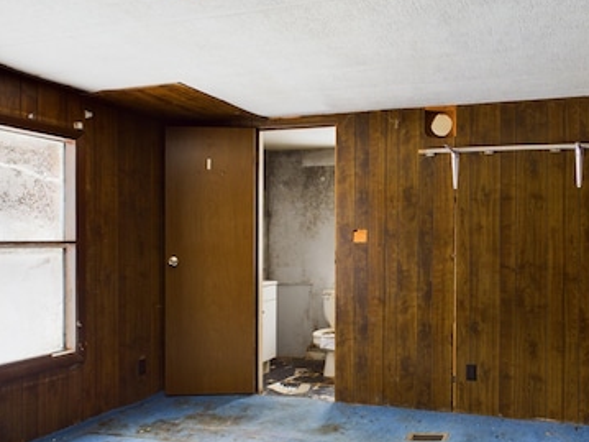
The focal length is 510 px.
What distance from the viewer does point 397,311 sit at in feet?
12.0

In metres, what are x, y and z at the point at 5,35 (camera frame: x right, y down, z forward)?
(-1.29, -0.85, 2.68)

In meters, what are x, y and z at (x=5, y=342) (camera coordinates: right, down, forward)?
(-1.62, 0.71, 3.28)

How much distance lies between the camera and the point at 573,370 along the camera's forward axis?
10.0ft

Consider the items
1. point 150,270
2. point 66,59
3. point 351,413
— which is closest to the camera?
point 66,59

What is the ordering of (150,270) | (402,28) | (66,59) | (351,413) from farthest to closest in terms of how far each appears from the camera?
(150,270) → (351,413) → (66,59) → (402,28)

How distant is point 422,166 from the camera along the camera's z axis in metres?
3.60

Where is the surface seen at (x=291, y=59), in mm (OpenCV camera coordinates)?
(2, -845, 2785)

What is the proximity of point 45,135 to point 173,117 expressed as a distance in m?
1.02

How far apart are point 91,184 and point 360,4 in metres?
2.40

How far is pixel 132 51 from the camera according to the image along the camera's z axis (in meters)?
2.80

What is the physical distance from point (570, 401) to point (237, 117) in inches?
126

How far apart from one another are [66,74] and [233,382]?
242cm

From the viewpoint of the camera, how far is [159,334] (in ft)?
14.1

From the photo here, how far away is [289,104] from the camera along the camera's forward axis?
3.71 metres

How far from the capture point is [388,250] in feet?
12.2

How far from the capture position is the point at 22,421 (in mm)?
3308

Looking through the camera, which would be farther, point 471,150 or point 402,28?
point 471,150

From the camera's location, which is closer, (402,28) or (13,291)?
(402,28)

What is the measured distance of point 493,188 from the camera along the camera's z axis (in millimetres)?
3339

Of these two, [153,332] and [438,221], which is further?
[153,332]

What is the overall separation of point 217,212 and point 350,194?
107 centimetres

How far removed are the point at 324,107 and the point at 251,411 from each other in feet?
7.35
